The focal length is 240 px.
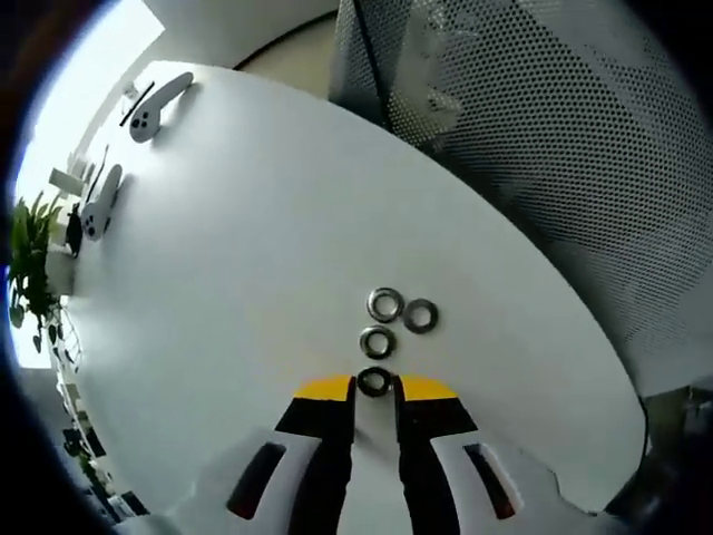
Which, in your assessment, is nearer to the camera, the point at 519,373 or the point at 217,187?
the point at 519,373

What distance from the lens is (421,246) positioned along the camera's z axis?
12.8 centimetres

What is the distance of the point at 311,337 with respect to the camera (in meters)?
0.129

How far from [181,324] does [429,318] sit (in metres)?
0.188

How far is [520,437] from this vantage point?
10.6 centimetres

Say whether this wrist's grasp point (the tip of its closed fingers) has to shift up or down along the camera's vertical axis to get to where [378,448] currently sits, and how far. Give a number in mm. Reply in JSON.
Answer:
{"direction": "down", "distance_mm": 60}

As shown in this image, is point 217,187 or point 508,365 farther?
point 217,187

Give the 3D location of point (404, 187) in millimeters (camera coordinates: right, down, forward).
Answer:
(20, -50, 132)

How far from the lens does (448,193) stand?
129mm

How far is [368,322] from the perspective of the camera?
0.127 meters

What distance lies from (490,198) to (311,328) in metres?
0.136

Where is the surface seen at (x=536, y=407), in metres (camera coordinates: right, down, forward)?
(0.109, 0.090, 0.108)

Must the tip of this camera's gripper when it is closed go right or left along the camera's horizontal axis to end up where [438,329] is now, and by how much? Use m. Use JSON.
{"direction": "right", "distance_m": 0.039}

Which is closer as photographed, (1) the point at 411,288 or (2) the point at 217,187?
(1) the point at 411,288

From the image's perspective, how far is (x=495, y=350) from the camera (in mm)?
117

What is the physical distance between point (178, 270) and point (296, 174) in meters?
0.127

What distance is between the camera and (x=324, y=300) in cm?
13.1

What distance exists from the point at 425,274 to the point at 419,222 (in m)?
0.030

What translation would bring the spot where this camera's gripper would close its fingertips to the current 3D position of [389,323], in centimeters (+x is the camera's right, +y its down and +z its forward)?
(1.3, -2.2, 0.1)

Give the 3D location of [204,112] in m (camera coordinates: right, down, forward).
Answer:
(-0.190, -0.182, 0.171)

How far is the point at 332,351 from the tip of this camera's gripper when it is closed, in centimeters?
2.0

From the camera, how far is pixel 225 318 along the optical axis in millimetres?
137

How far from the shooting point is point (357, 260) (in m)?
0.131

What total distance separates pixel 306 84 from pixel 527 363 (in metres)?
0.281
